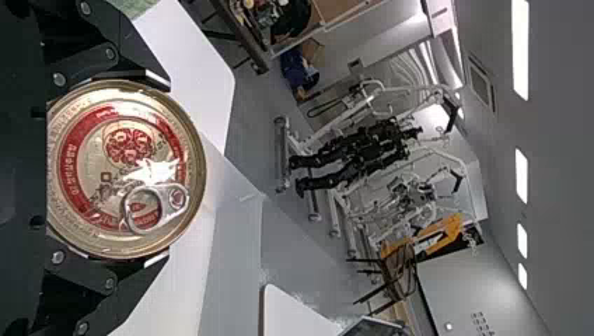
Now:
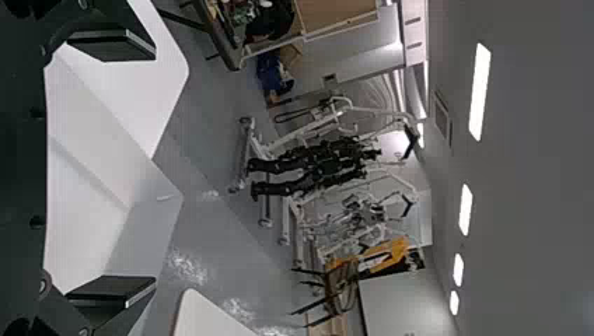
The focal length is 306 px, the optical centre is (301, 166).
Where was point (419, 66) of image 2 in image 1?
[447, 33]
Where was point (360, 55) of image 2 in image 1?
[383, 34]
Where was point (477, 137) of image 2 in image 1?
[524, 97]
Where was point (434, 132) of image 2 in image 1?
[474, 99]
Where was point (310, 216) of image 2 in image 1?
[356, 205]
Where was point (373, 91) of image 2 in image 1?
[401, 69]
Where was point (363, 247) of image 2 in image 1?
[416, 229]
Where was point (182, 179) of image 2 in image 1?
hidden
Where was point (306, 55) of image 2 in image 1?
[327, 45]
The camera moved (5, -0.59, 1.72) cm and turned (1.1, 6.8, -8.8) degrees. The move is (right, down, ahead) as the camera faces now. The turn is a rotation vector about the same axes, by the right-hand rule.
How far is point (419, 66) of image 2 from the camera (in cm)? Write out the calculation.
In image 1: (447, 33)
Lens distortion: small
Without the rotation = (447, 33) rotated by (-1.1, -6.8, 8.8) degrees = (421, 66)
Shift in x = 421 - 419 = 2 px, too small to triangulate
Depth ≈ 490.1 cm
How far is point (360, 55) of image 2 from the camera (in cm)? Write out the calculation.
In image 1: (383, 34)
Lens distortion: small
Without the rotation = (383, 34) rotated by (-1.1, -6.8, 8.8) degrees = (363, 55)
Shift in x = 363 - 360 = 3 px, too small to triangulate
Depth ≈ 476.3 cm
